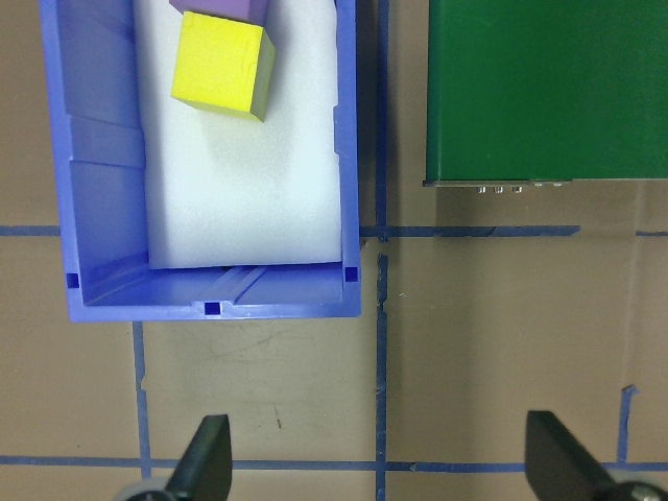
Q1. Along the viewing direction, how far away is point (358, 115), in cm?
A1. ~44.0 cm

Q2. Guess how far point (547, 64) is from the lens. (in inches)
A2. ~14.3 in

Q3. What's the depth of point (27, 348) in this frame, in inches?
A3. ~19.0 in

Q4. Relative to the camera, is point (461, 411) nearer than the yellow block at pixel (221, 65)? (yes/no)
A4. no

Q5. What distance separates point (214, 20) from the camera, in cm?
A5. ~34.7 cm

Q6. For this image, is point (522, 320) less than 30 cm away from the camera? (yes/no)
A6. no

